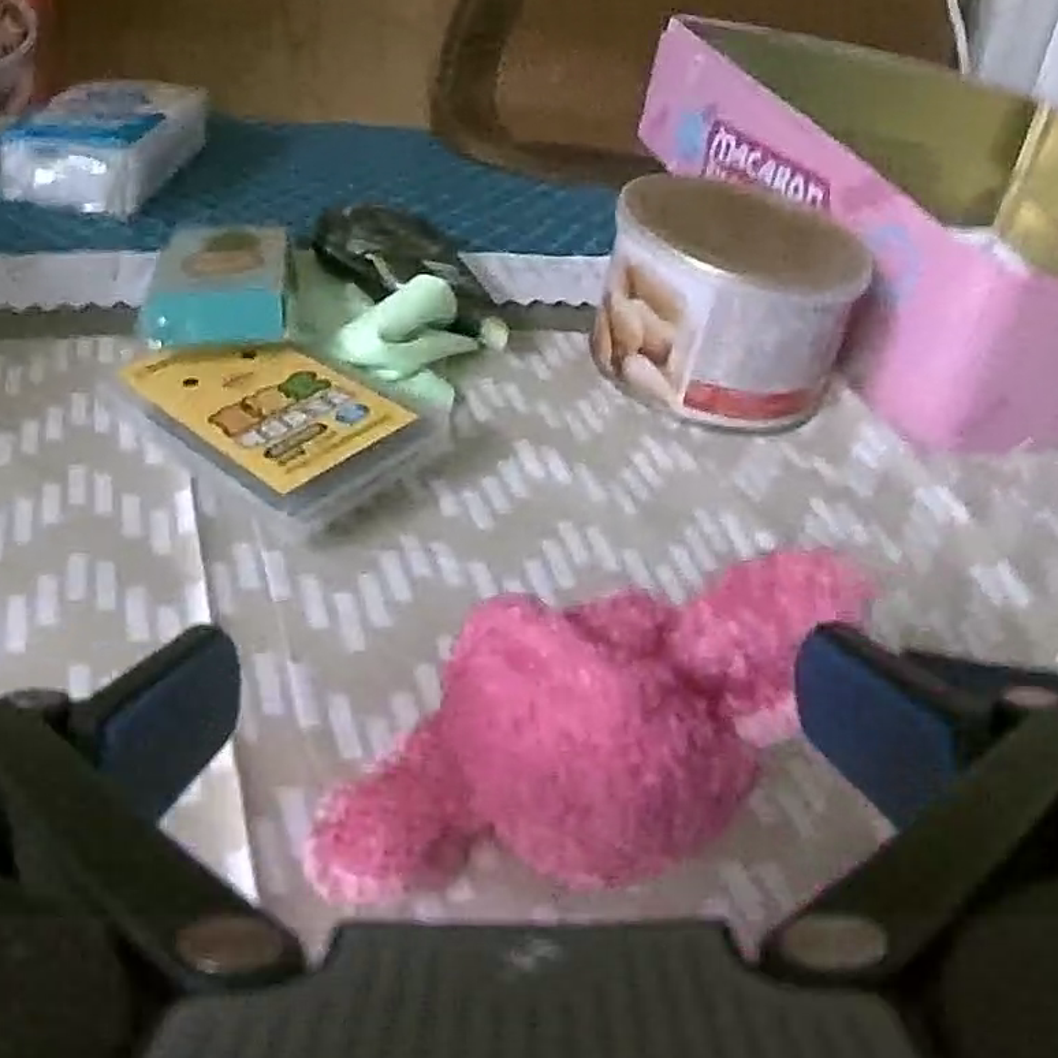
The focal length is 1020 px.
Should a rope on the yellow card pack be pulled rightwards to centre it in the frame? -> yes
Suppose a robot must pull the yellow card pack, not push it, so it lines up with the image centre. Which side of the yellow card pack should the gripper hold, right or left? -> right
